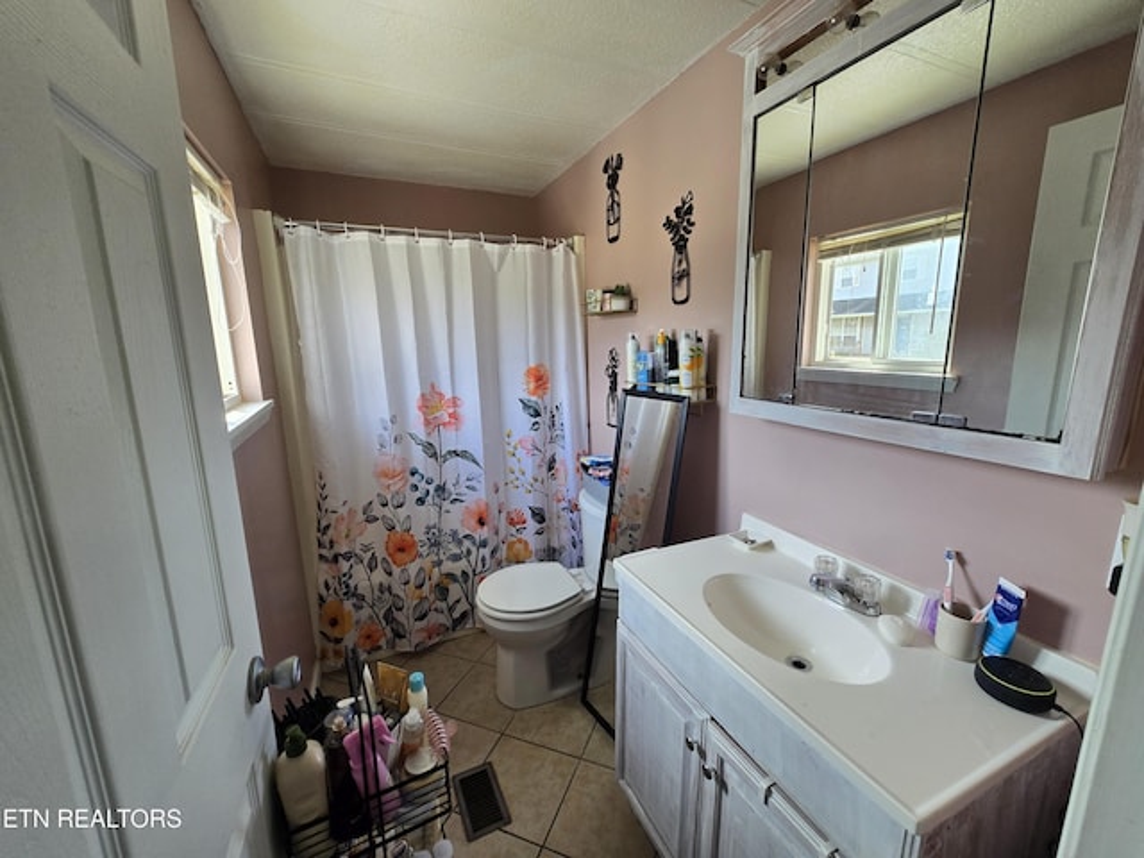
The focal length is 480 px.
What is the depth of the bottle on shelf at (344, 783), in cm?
93.0
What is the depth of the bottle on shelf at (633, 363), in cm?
189.6
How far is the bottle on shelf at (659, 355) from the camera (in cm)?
175.0
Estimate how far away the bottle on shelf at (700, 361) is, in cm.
158.9
